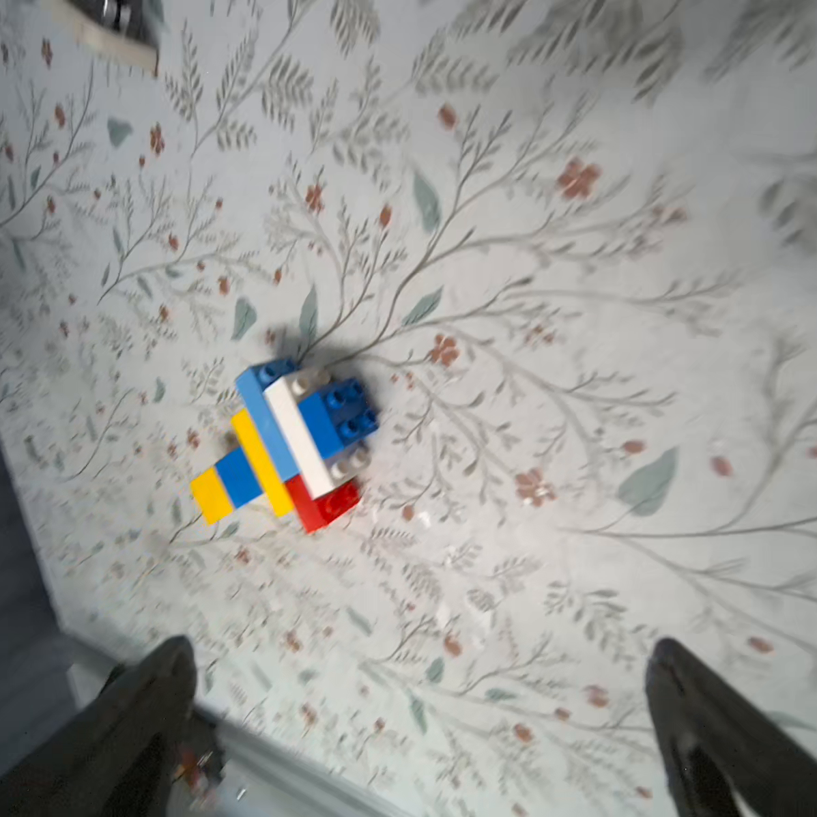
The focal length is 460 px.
Input: Along the direction of approach, how far does the white lego brick at [324, 476] lie ahead of the tips? Roughly is fine. Tell me briefly.
Output: 14 cm ahead.
Input: What is the distance between the camera and the blue building block at [338, 416]? Roughly is fine. Tell me briefly.
Output: It's 24 cm away.
Input: What lateral offset separates the white lego brick at [324, 476] from the gripper's fingertips? Roughly is fine. Tell me briefly.
Output: 6 cm left.
Input: What's the sideways correction so the jaws line up with the blue building block at [338, 416]? Roughly is fine. Tell me briefly.
Output: Looks like 5 cm left.
